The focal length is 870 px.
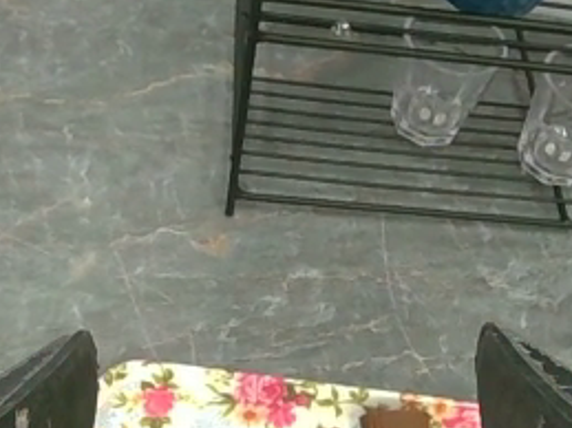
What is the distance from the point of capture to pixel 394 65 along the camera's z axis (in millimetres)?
621

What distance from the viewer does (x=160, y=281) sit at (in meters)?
0.494

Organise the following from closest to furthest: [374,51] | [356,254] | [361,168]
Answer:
[374,51]
[356,254]
[361,168]

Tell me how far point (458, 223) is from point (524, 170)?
61 millimetres

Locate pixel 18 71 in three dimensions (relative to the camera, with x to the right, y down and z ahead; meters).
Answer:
(-0.177, -0.094, 0.578)

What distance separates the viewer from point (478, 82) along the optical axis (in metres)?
0.533

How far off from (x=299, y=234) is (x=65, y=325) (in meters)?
0.148

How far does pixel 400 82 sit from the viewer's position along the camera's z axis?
22.06 inches

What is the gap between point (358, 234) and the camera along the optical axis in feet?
1.748

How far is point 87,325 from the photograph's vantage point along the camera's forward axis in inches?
18.53

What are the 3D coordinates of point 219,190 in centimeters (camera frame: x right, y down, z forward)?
(-4.1, -1.4, 53.9)

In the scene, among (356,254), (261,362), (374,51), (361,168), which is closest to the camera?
(374,51)

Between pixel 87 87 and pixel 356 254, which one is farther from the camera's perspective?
pixel 87 87

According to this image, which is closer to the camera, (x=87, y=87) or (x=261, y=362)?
(x=261, y=362)

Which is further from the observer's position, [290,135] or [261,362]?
[290,135]

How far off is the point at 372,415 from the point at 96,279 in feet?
0.565

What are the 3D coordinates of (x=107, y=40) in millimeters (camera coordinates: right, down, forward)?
(-124, -120, 606)

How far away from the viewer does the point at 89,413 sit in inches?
5.67

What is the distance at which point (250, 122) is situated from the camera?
0.574 m

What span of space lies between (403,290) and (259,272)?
0.086 metres

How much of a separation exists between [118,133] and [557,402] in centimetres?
47.8

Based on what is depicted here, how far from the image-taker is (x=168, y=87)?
587 millimetres

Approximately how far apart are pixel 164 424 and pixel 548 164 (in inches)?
11.54
